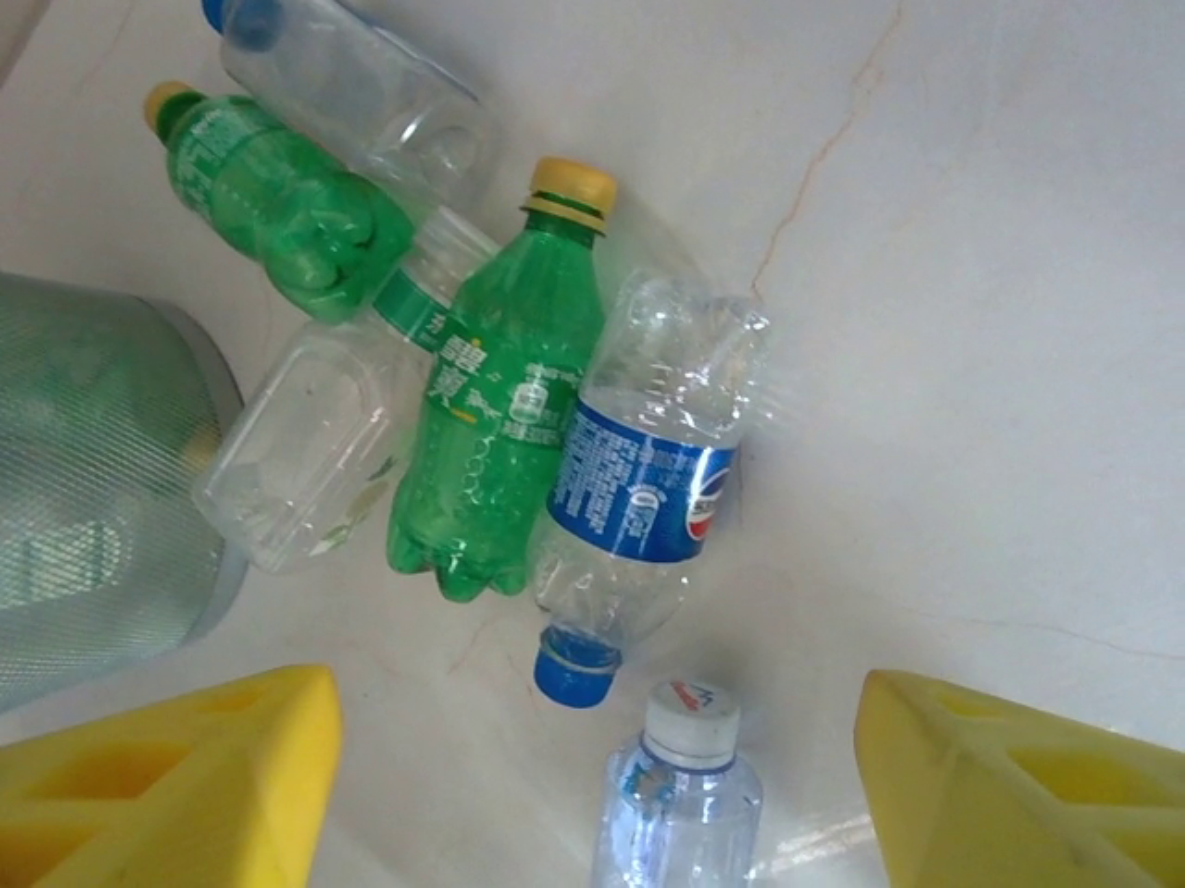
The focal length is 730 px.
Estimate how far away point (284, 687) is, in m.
0.083
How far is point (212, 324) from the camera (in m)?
0.401
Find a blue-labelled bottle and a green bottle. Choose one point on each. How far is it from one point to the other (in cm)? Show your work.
Blue-labelled bottle: at (639, 485), depth ≈ 22.6 cm
Green bottle: at (491, 424), depth ≈ 24.7 cm
Offset in the image plane ≈ 5.2 cm
Depth offset = 24.7 − 22.6 = 2.1 cm
Straight-line distance = √(offset in the image plane² + depth offset²) = √(5.2² + 2.1²) = 5.6 cm
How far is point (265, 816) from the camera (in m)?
0.075
